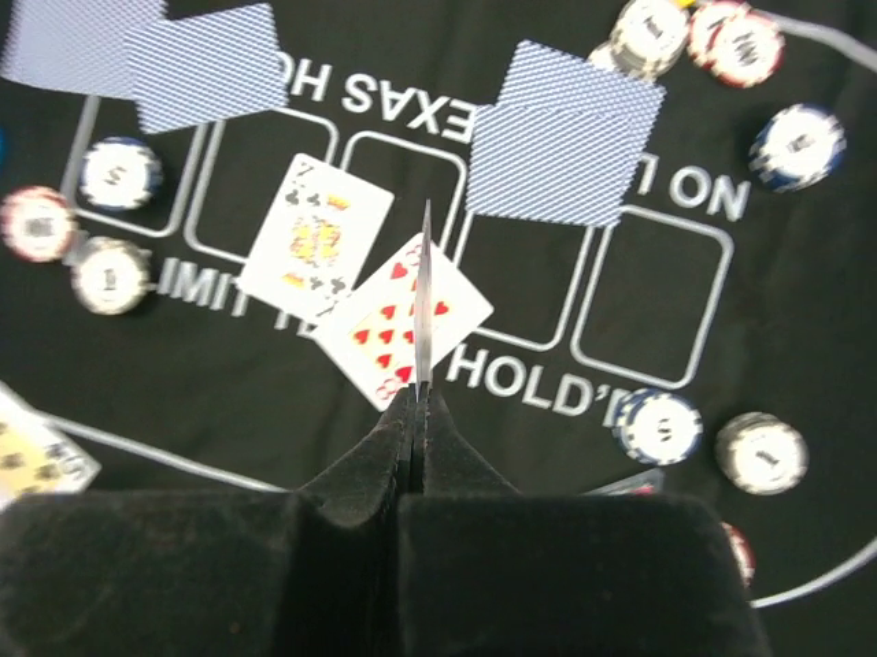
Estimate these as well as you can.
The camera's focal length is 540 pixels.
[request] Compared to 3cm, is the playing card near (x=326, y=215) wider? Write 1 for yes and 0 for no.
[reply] 1
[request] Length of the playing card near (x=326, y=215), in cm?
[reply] around 8.8cm
